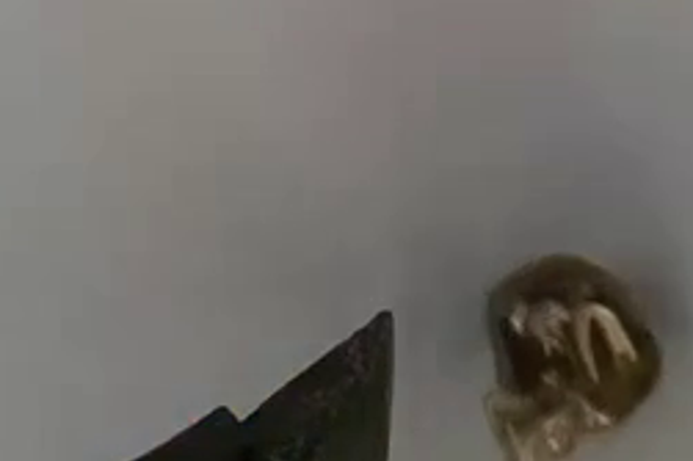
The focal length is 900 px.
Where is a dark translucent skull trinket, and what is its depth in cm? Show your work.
Position in the image: (567, 360)
Edge pixels: (509, 273), (598, 433)
Apparent span = sqrt((598 - 509)^2 + (433 - 273)^2) = 183 px
Actual span ≈ 2.2 cm
Distance = focal length * actual span / apparent span = 900 * 2.2 / 183 = 10.8 cm
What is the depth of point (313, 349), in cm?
11.4
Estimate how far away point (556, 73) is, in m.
0.111
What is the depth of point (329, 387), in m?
0.080
